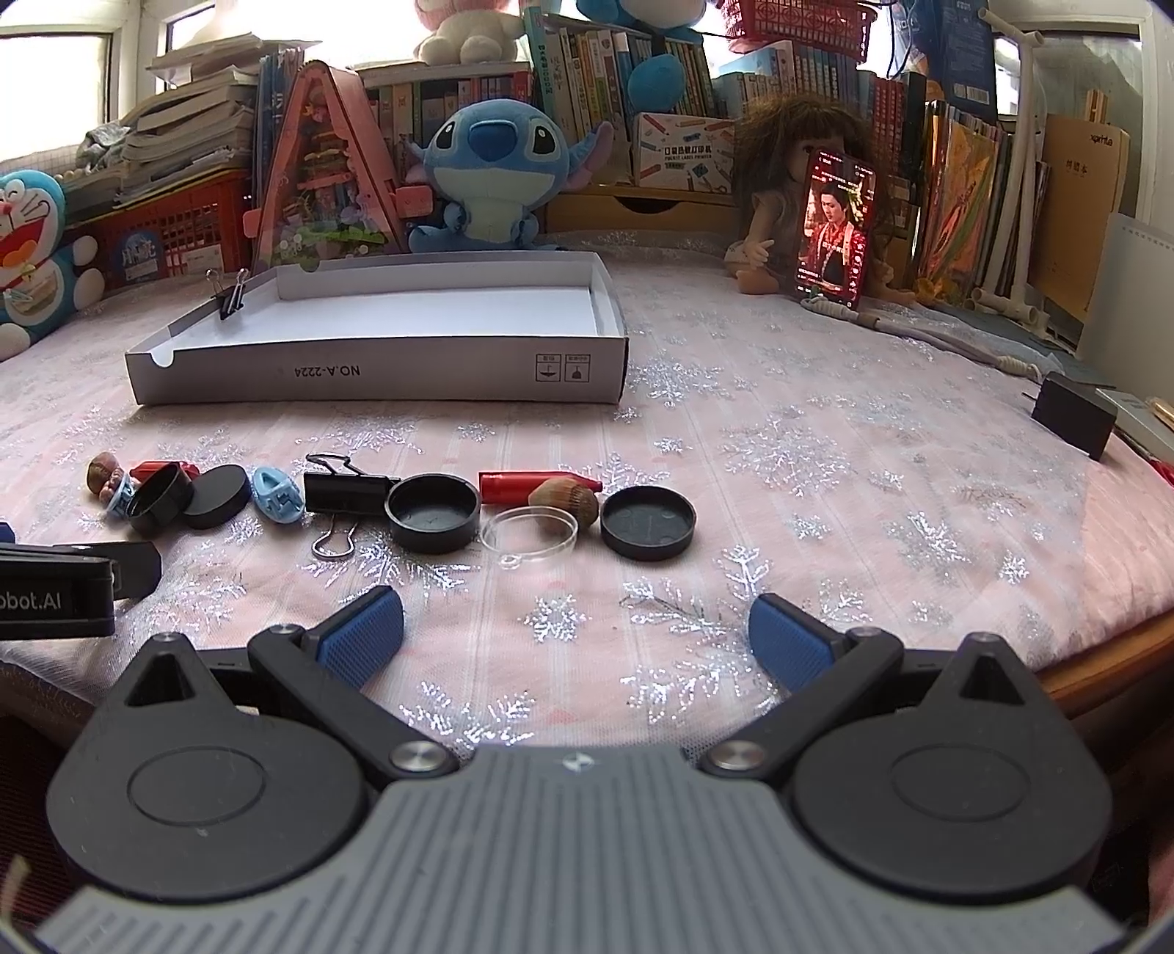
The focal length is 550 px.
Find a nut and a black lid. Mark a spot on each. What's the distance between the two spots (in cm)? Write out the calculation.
Nut: pixel (564, 500), depth: about 18.7 cm
Black lid: pixel (647, 522), depth: about 18.8 cm
Difference in the image plane: about 3.0 cm
Depth difference = 18.8 - 18.7 = 0.1 cm
Straight-line distance = sqrt(difference in the image plane^2 + depth difference^2) = sqrt(3.0^2 + 0.1^2) = 3.0 cm
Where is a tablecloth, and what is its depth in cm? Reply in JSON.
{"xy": [844, 455], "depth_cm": 23.9}
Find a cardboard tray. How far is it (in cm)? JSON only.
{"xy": [381, 378], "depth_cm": 25.8}
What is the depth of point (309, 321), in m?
0.38
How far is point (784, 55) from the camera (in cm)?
50.7
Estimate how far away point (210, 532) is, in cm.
17.2
